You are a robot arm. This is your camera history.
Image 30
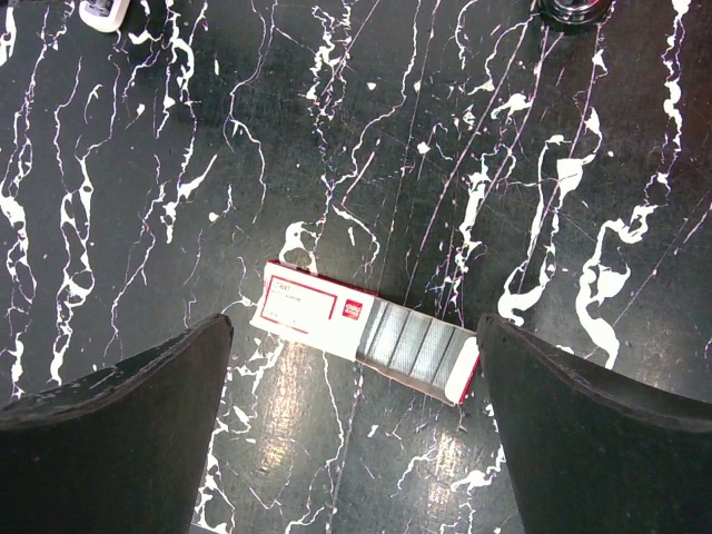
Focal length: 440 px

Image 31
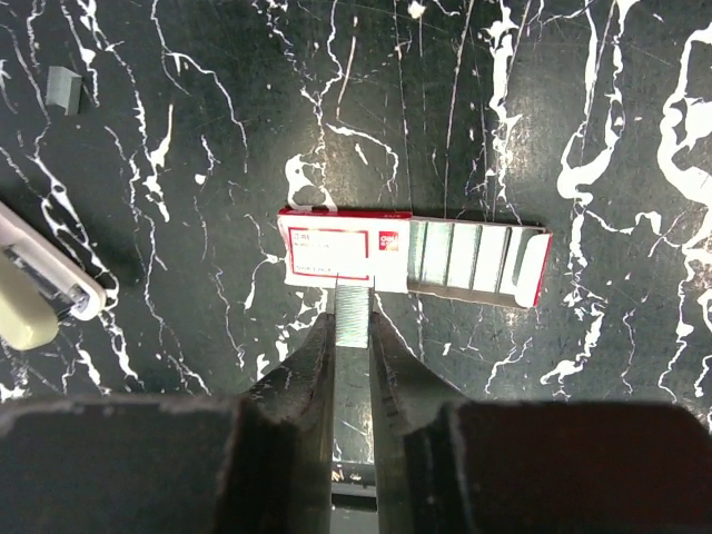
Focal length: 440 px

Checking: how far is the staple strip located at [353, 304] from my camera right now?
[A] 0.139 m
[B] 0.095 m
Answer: [A] 0.139 m
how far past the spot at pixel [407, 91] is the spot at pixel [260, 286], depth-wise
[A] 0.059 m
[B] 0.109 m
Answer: [A] 0.059 m
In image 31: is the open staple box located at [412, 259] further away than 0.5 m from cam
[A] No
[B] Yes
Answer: [A] No
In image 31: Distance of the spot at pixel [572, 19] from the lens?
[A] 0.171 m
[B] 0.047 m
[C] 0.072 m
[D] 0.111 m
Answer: [A] 0.171 m
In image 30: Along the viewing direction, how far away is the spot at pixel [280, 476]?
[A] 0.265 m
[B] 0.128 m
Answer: [A] 0.265 m
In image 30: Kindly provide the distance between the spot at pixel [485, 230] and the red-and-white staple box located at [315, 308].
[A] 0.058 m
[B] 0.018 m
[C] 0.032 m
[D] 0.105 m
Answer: [D] 0.105 m
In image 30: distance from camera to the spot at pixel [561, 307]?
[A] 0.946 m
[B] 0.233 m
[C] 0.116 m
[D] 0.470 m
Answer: [B] 0.233 m
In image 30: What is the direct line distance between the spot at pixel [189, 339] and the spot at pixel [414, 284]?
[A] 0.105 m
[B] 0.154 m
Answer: [B] 0.154 m
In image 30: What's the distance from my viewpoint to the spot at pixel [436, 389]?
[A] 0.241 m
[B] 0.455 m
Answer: [A] 0.241 m
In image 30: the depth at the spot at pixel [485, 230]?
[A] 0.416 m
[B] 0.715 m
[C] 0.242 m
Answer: [C] 0.242 m
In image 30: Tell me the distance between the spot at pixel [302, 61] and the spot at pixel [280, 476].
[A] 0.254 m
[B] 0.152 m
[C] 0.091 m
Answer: [A] 0.254 m
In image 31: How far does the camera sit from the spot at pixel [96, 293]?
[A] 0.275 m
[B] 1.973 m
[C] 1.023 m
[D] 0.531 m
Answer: [A] 0.275 m
